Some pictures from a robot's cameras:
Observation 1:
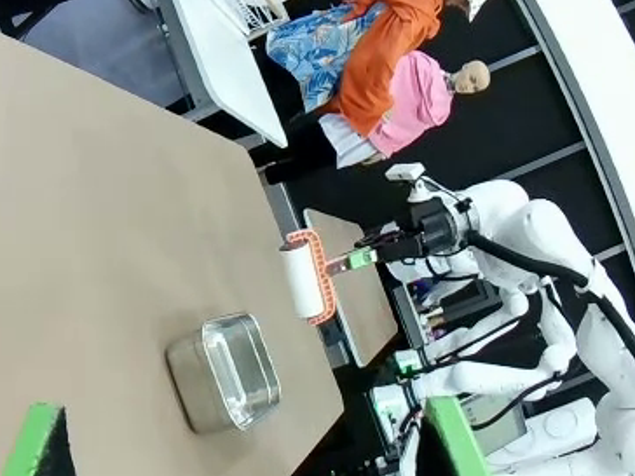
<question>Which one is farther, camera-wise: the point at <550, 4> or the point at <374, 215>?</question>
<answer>the point at <374, 215></answer>
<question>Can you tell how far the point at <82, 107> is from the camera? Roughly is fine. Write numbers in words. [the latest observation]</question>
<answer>two feet</answer>
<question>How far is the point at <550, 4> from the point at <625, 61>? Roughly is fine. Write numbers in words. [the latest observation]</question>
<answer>two feet</answer>
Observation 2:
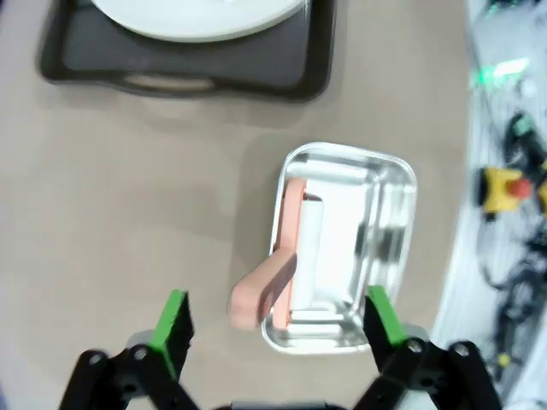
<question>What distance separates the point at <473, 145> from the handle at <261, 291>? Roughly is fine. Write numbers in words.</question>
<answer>two feet</answer>
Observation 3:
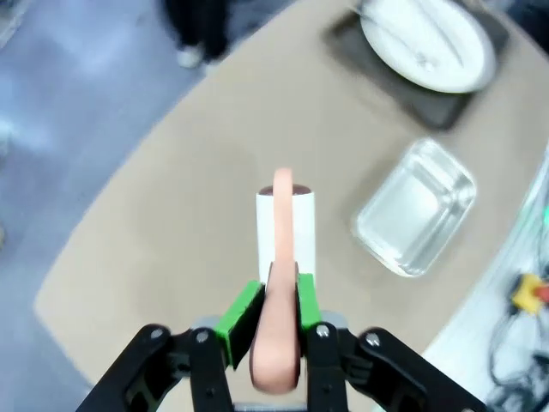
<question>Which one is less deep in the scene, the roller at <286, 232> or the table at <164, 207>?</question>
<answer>the roller</answer>
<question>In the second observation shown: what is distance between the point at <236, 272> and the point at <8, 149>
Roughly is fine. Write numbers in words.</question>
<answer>one foot</answer>
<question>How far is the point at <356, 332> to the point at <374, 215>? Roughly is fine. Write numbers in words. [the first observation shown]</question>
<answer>seven feet</answer>
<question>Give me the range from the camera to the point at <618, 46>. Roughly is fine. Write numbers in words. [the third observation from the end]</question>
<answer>twelve feet</answer>
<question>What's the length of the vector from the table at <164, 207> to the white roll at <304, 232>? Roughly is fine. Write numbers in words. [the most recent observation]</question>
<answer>one foot</answer>
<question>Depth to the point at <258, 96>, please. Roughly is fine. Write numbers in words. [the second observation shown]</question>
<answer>one foot</answer>
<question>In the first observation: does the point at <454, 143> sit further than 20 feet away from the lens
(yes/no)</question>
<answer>no</answer>
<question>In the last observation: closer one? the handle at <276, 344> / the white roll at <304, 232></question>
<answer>the handle</answer>
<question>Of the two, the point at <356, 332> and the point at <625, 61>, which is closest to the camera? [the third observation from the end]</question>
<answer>the point at <356, 332></answer>
